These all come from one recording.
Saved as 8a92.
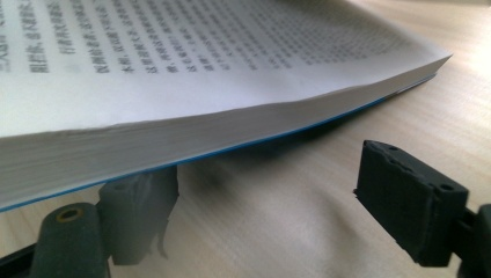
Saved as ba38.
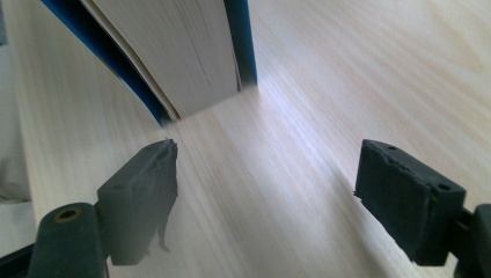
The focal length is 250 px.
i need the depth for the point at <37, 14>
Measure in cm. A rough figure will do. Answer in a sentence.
It's 20 cm away.
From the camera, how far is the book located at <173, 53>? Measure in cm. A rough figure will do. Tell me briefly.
Around 11 cm.
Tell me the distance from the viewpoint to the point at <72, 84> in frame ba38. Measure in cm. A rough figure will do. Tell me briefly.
About 17 cm from the camera.
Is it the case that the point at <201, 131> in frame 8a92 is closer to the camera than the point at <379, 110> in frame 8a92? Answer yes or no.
yes
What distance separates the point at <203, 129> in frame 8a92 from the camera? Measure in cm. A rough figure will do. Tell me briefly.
9 cm, roughly.
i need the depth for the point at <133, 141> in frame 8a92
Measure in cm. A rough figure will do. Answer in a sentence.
It's roughly 7 cm from the lens.
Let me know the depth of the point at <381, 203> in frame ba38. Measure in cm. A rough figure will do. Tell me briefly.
Around 8 cm.
